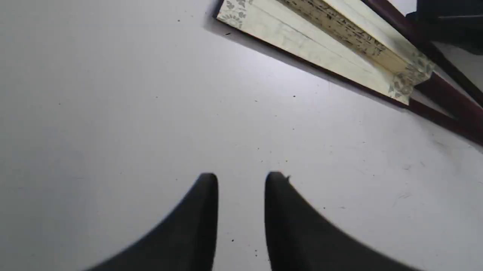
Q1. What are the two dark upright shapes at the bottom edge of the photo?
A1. The gripper's fingers

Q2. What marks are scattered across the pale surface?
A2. Small dark specks

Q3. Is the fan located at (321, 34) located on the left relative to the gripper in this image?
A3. No

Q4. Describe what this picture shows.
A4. A gripper's two dark fingers point over a pale, speckled surface, with a cream and dark reddish-brown object that looks like a folding fan at the upper right.

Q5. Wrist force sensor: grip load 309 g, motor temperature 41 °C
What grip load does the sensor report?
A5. 309 g

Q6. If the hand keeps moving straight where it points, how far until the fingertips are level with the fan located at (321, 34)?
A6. 0.221 m

